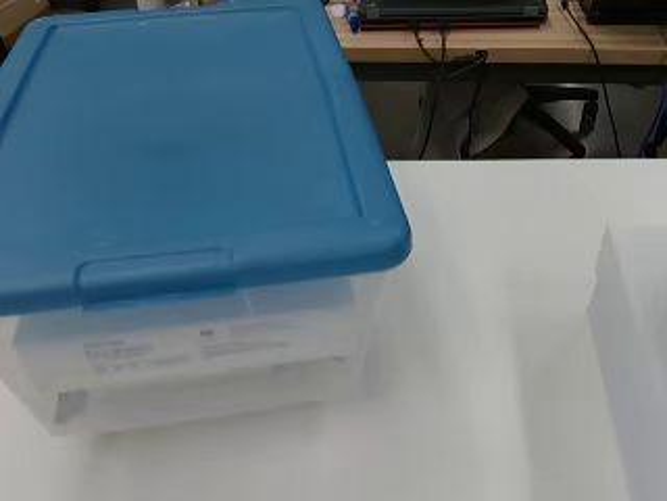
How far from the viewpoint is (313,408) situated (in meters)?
0.49

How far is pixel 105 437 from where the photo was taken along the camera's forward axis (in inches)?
18.67

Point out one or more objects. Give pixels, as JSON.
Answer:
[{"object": "lid", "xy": [178, 147]}]

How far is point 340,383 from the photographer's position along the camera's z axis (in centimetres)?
47.0

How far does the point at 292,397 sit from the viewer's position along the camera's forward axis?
470 mm

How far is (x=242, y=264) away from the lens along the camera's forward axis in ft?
1.12
